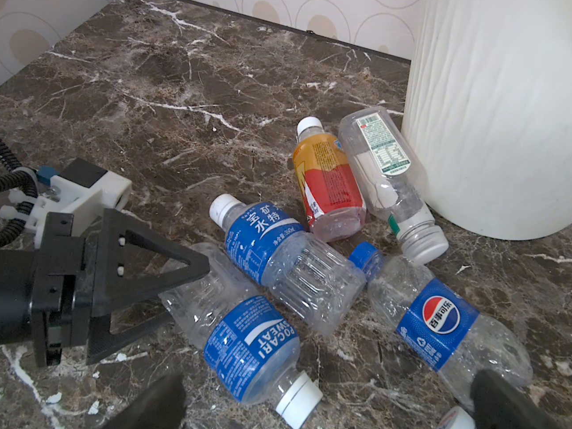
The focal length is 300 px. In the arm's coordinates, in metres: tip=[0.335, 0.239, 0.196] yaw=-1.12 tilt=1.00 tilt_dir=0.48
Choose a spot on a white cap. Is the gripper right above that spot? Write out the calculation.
White cap: pixel (303, 394)
Going straight down, the gripper lands at: (335, 398)
Offset right in the picture ≈ -0.021 m
Offset up in the picture ≈ 0.001 m
Picture right, in the arm's axes = (cos(yaw), sin(yaw)) = (cos(-1.12), sin(-1.12)) = (0.436, -0.900)
Picture up, in the arm's axes = (-sin(yaw), cos(yaw)) = (0.900, 0.436)
Move = offset right × picture right + offset up × picture up = -0.021 × (0.436, -0.900) + 0.001 × (0.900, 0.436) = (-0.008, 0.019) m
Goal = tip + move = (0.335, 0.239) + (-0.008, 0.019) = (0.327, 0.258) m
Length of the move = √((-0.008)² + 0.019²) = 0.021 m
Lined up (within 0.02 m)? 0.021 ≥ 0.02, so no
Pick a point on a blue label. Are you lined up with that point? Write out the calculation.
Blue label: pixel (436, 322)
Going straight down, the gripper lands at: (335, 398)
Offset right in the picture ≈ 0.078 m
Offset up in the picture ≈ 0.044 m
Picture right, in the arm's axes = (cos(yaw), sin(yaw)) = (cos(-1.12), sin(-1.12)) = (0.436, -0.900)
Picture up, in the arm's axes = (-sin(yaw), cos(yaw)) = (0.900, 0.436)
Move = offset right × picture right + offset up × picture up = 0.078 × (0.436, -0.900) + 0.044 × (0.900, 0.436) = (0.074, -0.051) m
Goal = tip + move = (0.335, 0.239) + (0.074, -0.051) = (0.409, 0.188) m
Length of the move = √(0.074² + (-0.051)²) = 0.090 m
Lined up (within 0.02 m)? 0.090 ≥ 0.02, so no
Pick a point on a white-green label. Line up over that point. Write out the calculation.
White-green label: pixel (392, 160)
Going straight down, the gripper lands at: (335, 398)
Offset right in the picture ≈ 0.061 m
Offset up in the picture ≈ 0.187 m
Picture right, in the arm's axes = (cos(yaw), sin(yaw)) = (cos(-1.12), sin(-1.12)) = (0.436, -0.900)
Picture up, in the arm's axes = (-sin(yaw), cos(yaw)) = (0.900, 0.436)
Move = offset right × picture right + offset up × picture up = 0.061 × (0.436, -0.900) + 0.187 × (0.900, 0.436) = (0.195, 0.027) m
Goal = tip + move = (0.335, 0.239) + (0.195, 0.027) = (0.530, 0.266) m
Length of the move = √(0.195² + 0.027²) = 0.197 m
Lined up before the move (within 0.02 m)? 0.197 ≥ 0.02, so no
